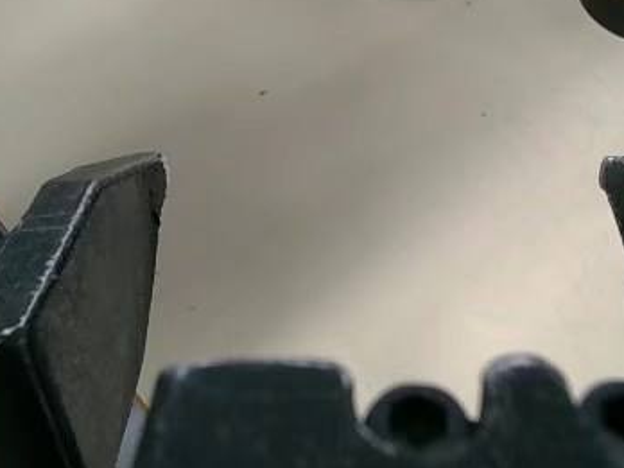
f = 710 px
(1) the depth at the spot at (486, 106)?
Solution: approx. 22.5 cm
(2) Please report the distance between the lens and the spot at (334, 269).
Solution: approx. 20.2 cm
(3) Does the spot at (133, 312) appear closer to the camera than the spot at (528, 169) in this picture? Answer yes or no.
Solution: yes
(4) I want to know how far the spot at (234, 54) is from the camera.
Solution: approx. 23.6 cm
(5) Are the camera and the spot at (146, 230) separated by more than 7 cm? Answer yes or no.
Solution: yes
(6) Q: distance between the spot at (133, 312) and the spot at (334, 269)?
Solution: approx. 12.1 cm
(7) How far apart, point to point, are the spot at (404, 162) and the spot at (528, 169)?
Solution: approx. 3.8 cm
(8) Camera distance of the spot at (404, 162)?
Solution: approx. 21.6 cm
